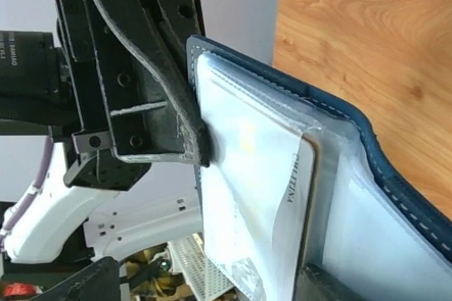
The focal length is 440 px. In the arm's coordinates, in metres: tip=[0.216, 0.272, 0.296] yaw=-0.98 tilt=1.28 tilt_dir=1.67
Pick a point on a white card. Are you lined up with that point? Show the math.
White card: at (258, 197)
Where the gripper would land if lowered vertically: (254, 258)
Error right in the picture ≈ 0.006 m
Error up in the picture ≈ 0.025 m
Picture right, in the arm's axes = (cos(yaw), sin(yaw)) = (cos(-0.98), sin(-0.98)) = (0.557, -0.830)
Picture up, in the arm's axes = (-sin(yaw), cos(yaw)) = (0.830, 0.557)
Move = error right · picture right + error up · picture up = 0.006 · (0.557, -0.830) + 0.025 · (0.830, 0.557) = (0.024, 0.009) m
Target = tip + move = (0.216, 0.272) + (0.024, 0.009) = (0.240, 0.281) m
Length of the move = √(0.024² + 0.009²) = 0.026 m
Lined up (within 0.02 m)? 0.026 ≥ 0.02, so no
